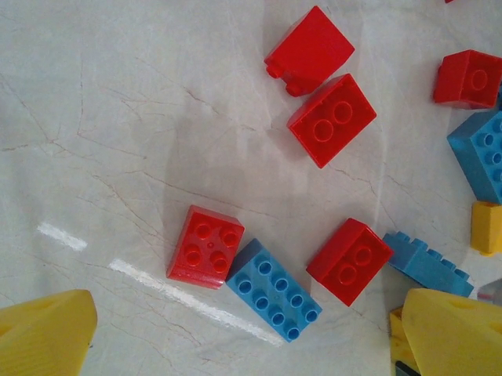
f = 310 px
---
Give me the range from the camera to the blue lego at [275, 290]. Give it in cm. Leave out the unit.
19.1
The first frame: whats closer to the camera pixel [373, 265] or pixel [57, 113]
pixel [57, 113]
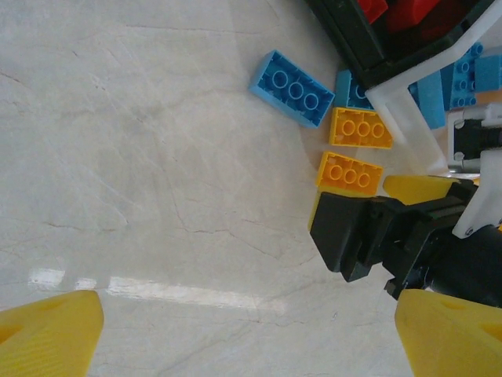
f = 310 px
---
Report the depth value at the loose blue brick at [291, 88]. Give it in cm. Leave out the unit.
25.0
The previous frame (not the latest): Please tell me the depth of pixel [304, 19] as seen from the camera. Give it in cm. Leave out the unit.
15.7
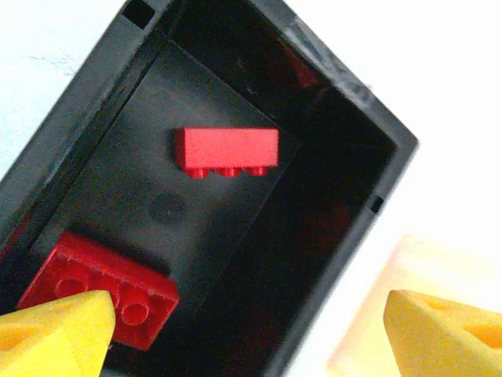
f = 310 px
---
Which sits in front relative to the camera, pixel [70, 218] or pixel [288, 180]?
pixel [70, 218]
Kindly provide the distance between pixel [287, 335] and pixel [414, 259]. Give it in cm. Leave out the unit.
15.1
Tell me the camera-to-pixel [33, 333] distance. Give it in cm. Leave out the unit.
6.7
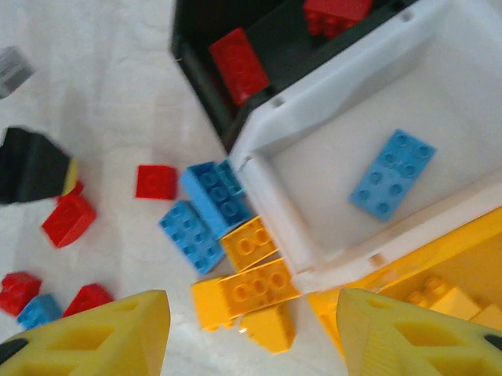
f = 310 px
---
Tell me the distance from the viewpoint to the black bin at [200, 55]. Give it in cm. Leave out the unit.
26.7
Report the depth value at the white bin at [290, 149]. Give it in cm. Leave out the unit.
26.9
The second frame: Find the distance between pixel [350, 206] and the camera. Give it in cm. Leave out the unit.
19.7
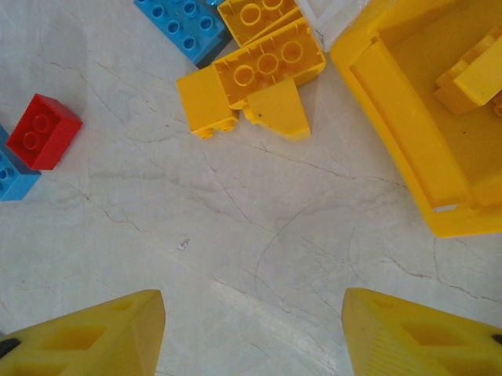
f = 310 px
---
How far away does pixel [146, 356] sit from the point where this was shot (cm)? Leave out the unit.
7.9
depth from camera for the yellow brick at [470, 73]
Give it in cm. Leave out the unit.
15.2
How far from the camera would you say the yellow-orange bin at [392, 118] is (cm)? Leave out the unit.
16.1
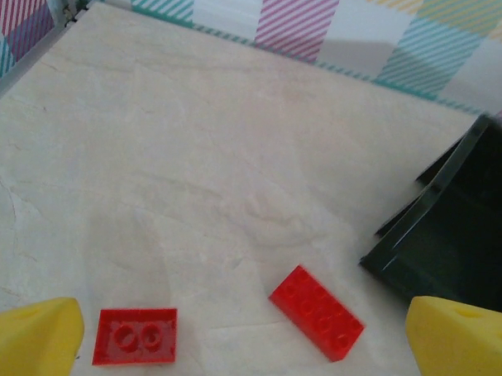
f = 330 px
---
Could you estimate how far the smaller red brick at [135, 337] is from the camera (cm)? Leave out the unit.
19.8
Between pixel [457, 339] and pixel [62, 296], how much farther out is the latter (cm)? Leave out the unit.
15.1
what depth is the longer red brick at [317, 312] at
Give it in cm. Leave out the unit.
23.1
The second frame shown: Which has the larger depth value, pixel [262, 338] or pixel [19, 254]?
pixel [262, 338]
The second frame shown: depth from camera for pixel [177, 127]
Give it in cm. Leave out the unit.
24.2
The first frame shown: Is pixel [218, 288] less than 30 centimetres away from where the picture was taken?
Yes.
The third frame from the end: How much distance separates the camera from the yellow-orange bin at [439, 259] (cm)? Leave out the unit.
16.0
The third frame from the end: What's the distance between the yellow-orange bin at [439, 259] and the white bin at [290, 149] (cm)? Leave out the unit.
14.5
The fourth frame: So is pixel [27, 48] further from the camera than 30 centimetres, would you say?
Yes.
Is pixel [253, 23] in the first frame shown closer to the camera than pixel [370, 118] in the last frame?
Yes.
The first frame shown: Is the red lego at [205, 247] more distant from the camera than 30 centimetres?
No.
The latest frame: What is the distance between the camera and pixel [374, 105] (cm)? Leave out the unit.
40.1
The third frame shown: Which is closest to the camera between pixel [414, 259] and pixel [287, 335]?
pixel [287, 335]
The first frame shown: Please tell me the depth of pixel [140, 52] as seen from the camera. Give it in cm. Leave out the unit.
16.7
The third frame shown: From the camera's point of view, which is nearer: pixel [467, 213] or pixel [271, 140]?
pixel [271, 140]
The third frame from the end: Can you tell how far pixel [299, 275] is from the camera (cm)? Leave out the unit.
21.9
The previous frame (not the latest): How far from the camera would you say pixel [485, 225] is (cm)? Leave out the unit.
14.3
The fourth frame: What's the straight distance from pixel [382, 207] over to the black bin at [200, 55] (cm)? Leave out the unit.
19.5
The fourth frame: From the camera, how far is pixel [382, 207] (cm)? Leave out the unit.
22.4
